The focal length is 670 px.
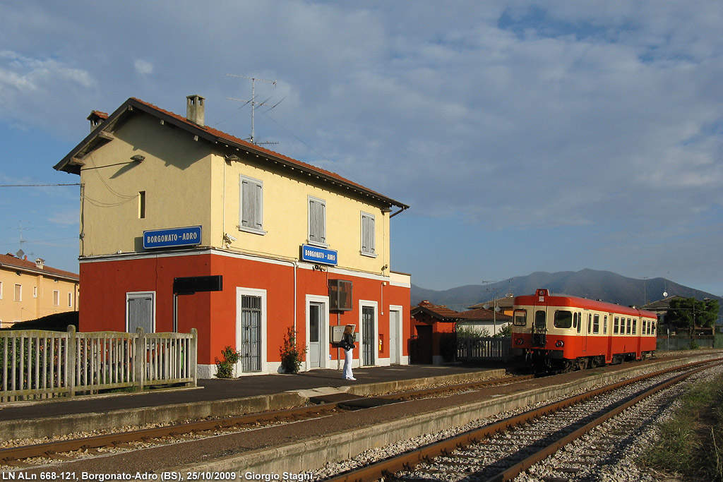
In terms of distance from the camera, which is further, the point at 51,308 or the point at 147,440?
the point at 51,308

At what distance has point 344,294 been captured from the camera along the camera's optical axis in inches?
885

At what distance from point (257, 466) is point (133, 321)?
43.0 feet

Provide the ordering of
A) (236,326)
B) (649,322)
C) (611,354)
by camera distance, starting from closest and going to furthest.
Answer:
1. (236,326)
2. (611,354)
3. (649,322)

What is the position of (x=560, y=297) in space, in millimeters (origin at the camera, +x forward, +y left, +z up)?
(22844, -6795, -1931)

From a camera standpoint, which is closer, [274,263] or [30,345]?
[30,345]

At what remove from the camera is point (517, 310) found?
2412 cm

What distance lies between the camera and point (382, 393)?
16.1m

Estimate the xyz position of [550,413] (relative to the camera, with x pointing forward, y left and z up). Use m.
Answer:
(13.20, -3.73, -3.42)

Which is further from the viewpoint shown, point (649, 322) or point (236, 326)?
point (649, 322)

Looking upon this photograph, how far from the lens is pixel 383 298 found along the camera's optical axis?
83.7 feet

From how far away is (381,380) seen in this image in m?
17.7

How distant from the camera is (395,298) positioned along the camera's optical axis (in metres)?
26.5

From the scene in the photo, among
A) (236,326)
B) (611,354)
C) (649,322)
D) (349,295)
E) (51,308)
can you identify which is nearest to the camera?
(236,326)

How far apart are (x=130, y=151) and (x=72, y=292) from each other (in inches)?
1107

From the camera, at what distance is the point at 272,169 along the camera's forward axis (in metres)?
20.1

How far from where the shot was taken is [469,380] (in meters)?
20.8

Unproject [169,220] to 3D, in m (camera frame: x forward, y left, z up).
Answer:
(18.66, 5.37, 0.57)

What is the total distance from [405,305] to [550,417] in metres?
14.7

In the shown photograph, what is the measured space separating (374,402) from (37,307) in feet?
109

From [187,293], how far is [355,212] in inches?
324

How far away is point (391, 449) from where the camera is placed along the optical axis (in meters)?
8.84

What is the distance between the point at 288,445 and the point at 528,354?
17.6 metres
